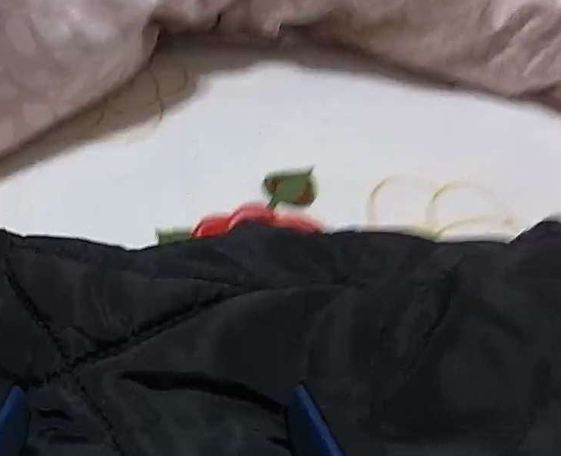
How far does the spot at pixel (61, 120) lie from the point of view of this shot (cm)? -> 29cm
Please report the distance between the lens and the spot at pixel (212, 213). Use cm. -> 27cm
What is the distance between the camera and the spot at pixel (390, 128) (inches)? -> 14in
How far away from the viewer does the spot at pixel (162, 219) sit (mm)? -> 262mm
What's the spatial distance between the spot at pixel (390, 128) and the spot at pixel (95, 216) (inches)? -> 9in
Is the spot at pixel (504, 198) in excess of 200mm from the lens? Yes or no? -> yes
